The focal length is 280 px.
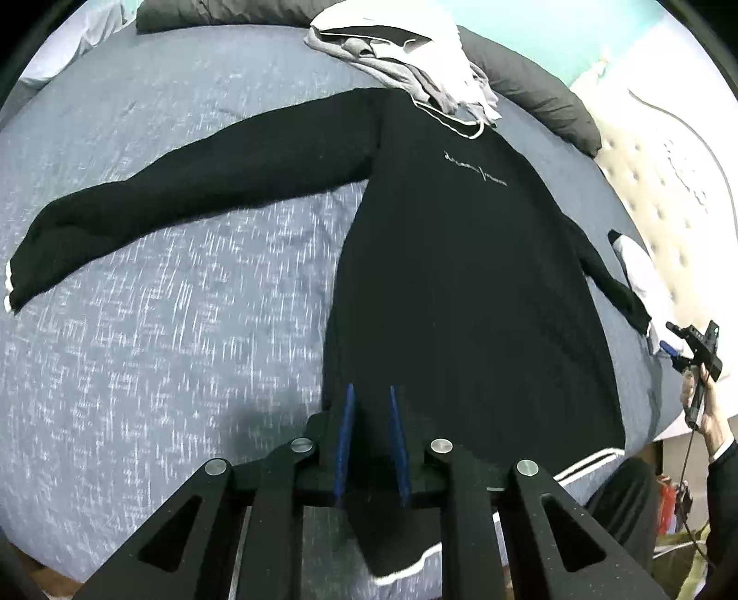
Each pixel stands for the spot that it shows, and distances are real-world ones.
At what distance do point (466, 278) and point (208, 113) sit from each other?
354mm

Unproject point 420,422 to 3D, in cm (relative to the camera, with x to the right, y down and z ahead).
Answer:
(1.7, 3.6, 9.1)

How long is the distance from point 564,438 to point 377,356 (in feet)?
0.80

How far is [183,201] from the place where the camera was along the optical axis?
181 millimetres

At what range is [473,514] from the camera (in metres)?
0.05

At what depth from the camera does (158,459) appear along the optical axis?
126 millimetres

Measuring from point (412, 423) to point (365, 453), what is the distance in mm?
98

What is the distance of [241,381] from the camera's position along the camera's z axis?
171 mm

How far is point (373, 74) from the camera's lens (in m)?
0.40

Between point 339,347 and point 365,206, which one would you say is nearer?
point 339,347

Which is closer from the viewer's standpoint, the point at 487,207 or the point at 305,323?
the point at 305,323

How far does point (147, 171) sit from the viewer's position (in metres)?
0.17

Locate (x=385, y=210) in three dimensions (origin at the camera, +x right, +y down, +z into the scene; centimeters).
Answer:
(1.4, -10.1, 25.9)

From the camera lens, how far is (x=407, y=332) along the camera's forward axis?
0.22m

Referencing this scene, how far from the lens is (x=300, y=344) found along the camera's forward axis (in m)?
0.20

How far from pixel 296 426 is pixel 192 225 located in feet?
0.57

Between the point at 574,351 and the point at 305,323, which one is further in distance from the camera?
the point at 574,351
